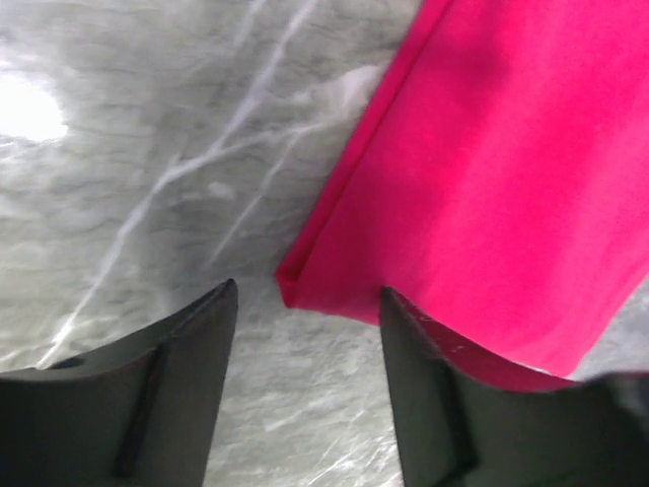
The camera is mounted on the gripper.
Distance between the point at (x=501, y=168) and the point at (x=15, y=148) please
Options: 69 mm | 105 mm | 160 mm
160 mm
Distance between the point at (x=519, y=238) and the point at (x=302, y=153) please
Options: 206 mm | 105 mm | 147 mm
105 mm
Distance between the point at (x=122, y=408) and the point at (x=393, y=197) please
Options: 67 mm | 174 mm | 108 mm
108 mm
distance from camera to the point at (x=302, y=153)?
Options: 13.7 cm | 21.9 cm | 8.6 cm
13.7 cm
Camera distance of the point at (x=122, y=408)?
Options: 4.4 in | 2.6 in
2.6 in
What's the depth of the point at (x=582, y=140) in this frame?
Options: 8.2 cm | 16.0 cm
16.0 cm
